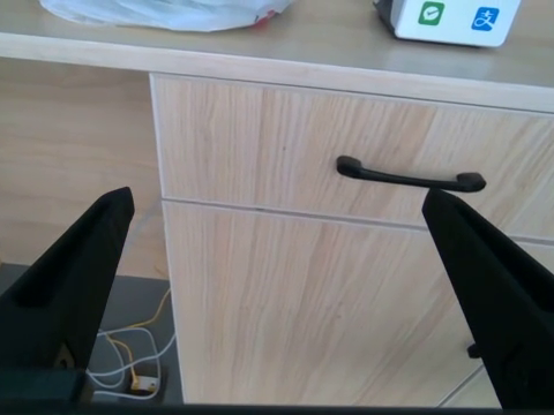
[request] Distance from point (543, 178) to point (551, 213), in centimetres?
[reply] The distance of point (551, 213) from point (543, 178) is about 5cm.
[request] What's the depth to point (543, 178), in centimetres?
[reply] Measured from the camera, point (543, 178) is 33cm away.
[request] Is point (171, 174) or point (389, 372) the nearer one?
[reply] When point (171, 174) and point (389, 372) are compared by distance to the camera, the closer is point (171, 174).
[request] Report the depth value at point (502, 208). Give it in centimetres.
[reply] The camera's distance to point (502, 208) comes out to 35cm.
